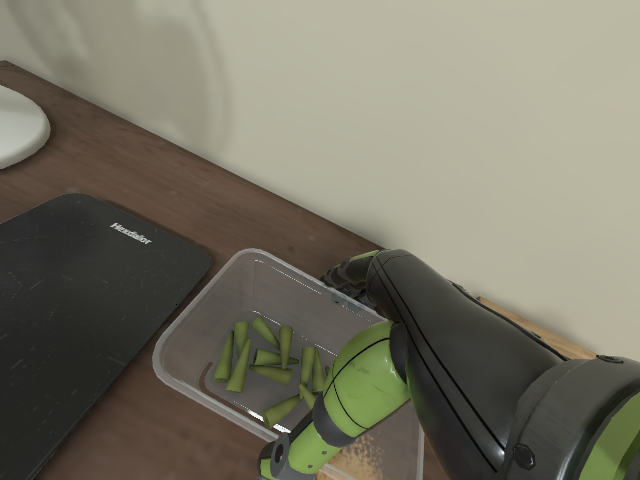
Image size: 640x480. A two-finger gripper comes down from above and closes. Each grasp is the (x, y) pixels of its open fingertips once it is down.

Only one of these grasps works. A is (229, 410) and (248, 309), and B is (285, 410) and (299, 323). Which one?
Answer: A

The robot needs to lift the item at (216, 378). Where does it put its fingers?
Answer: [[241, 410], [262, 311]]

